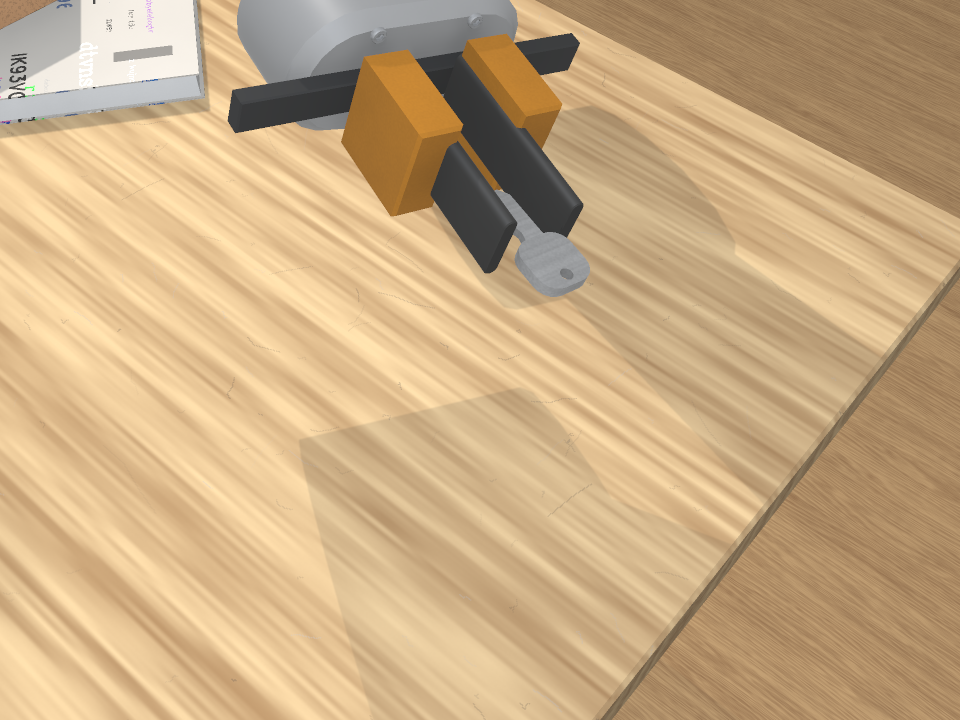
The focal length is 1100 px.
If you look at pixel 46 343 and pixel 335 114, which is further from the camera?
pixel 46 343

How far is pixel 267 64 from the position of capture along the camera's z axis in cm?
32.2

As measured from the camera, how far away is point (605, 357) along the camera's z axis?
1.595 feet

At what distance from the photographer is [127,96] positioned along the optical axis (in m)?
0.58

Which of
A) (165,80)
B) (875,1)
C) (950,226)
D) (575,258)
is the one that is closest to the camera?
(575,258)

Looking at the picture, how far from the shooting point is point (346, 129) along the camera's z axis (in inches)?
12.92

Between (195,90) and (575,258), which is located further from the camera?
(195,90)

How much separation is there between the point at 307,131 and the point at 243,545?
23.8 cm

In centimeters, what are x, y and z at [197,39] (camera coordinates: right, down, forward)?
(-15.8, -17.9, 61.5)

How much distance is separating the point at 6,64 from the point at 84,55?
4.0 cm

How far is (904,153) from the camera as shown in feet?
5.88

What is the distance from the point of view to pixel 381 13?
0.31m

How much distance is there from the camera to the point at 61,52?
1.915ft

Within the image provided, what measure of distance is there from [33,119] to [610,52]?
31.2 cm

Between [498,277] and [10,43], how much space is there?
300 millimetres

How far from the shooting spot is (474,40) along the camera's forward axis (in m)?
0.33

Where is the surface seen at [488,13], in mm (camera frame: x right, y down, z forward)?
(3, -105, 333)
